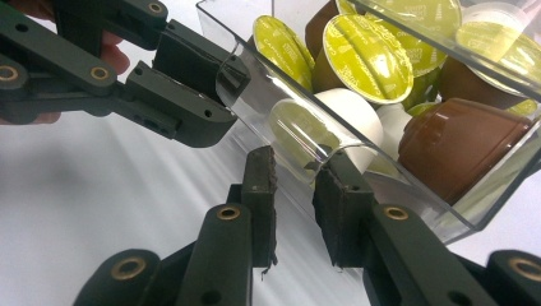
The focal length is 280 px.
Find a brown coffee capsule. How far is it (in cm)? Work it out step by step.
Location: (461, 137)
Opposite edges: (432, 108), (491, 168)
Span in the image = √((491 − 432)² + (168 − 108)²) = 84 px
True span ≈ 2.5 cm
Depth = focal length × true span ÷ span in the image = 280 × 2.5 ÷ 84 = 8.3 cm
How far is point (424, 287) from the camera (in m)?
0.047
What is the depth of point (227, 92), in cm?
10.8
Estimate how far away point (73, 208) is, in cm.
18.7
